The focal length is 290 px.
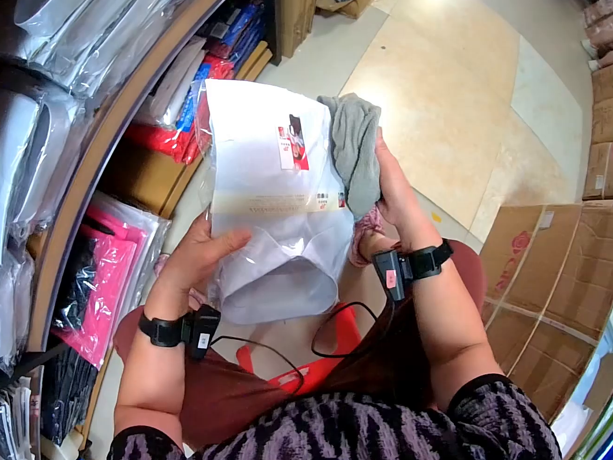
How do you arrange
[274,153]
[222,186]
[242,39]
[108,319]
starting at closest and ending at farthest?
[222,186] < [274,153] < [108,319] < [242,39]

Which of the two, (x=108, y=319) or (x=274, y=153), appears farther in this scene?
(x=108, y=319)

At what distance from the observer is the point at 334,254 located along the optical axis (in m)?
0.387

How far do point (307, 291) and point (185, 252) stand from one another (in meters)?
0.202

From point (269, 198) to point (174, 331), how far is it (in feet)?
0.646

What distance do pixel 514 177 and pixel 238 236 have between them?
3.852ft

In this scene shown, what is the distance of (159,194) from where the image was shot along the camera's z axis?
0.687 meters

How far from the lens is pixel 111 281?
1.492ft

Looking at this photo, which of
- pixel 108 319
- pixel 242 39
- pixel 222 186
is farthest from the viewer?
pixel 242 39

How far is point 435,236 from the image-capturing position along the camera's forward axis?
0.345 m

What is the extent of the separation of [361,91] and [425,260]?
73.9 centimetres

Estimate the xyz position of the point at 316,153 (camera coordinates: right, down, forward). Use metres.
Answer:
(0.014, -0.095, 0.351)

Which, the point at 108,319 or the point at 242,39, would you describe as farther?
the point at 242,39

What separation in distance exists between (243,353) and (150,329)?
571 mm

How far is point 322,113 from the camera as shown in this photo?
1.244 ft

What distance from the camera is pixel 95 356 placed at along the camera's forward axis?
43.9 centimetres

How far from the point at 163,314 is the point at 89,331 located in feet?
1.067

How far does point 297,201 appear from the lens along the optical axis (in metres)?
0.327

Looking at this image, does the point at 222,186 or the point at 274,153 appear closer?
the point at 222,186

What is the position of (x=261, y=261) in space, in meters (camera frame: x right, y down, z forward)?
(-0.052, 0.037, 0.327)

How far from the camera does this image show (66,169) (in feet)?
0.914

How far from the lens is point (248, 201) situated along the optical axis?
0.969 feet

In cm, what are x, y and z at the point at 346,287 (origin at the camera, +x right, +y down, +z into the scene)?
(11.8, 16.4, 81.4)
